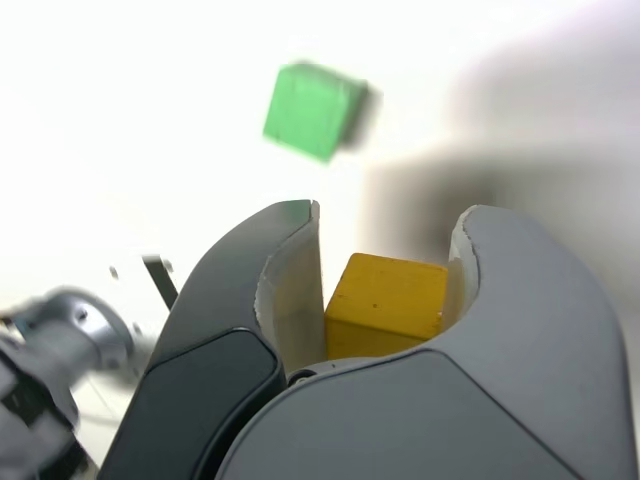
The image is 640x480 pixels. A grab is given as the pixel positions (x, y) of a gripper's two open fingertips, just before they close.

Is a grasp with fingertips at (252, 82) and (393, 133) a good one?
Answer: Yes

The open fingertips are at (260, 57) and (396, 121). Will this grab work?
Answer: Yes

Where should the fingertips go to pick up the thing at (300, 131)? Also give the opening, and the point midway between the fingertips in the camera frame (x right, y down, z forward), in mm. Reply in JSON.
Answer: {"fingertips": [[272, 82], [373, 125]], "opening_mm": 63, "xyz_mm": [3, -78, 221]}

